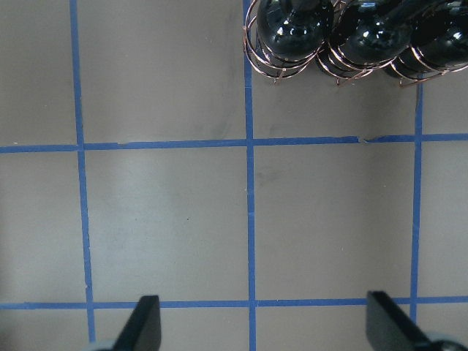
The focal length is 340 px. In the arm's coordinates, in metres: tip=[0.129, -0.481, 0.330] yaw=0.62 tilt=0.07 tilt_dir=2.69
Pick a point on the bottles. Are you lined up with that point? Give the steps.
Bottles: at (292, 29)
Where the gripper would land: (252, 207)
Error right in the picture ≈ 0.034 m
Error up in the picture ≈ 0.181 m
Picture right, in the arm's axes = (cos(yaw), sin(yaw)) = (cos(0.62), sin(0.62)) = (0.814, 0.581)
Picture up, in the arm's axes = (-sin(yaw), cos(yaw)) = (-0.581, 0.814)
Move = error right · picture right + error up · picture up = 0.034 · (0.814, 0.581) + 0.181 · (-0.581, 0.814) = (-0.077, 0.167) m
Target = tip + move = (0.129, -0.481) + (-0.077, 0.167) = (0.052, -0.314) m
Distance to move = √((-0.077)² + 0.167²) = 0.184 m
Lined up (within 0.02 m)? 0.184 ≥ 0.02, so no
